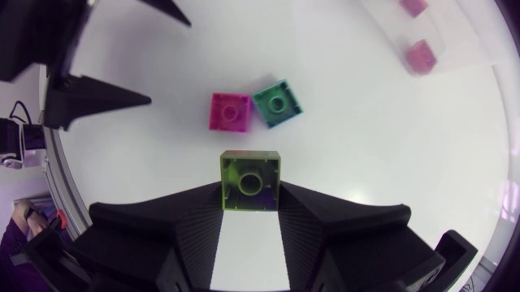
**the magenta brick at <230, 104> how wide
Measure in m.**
~0.033 m.

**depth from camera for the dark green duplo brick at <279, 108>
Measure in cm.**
~14.6 cm.

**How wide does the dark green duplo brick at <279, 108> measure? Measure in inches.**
~1.2 in.

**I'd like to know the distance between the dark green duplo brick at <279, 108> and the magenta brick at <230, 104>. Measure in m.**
~0.040 m.

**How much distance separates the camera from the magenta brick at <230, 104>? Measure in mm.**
~151 mm.

